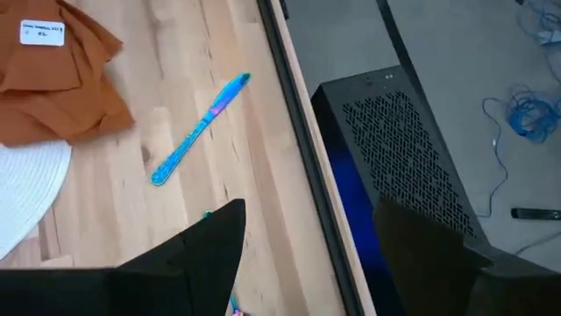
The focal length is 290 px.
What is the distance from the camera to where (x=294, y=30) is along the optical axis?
1400 millimetres

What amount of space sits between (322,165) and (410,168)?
1.042ft

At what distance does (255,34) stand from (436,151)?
1.634 feet

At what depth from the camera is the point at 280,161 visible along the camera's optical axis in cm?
43.6

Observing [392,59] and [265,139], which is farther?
[392,59]

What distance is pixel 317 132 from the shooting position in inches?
18.26

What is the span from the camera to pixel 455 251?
0.065m

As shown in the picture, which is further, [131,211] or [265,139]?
[265,139]

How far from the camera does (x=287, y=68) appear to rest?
18.55 inches

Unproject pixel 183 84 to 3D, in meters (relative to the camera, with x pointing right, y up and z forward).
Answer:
(-0.153, 0.116, 0.438)

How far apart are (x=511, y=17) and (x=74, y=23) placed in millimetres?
2322

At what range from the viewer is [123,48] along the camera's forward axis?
1.425 feet

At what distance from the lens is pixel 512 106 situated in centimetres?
155.5

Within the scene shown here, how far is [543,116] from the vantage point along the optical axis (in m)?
1.567

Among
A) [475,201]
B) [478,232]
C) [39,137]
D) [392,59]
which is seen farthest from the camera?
[392,59]

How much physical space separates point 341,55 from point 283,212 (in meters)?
1.206

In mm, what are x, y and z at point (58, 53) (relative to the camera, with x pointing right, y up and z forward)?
(-319, 151, 399)
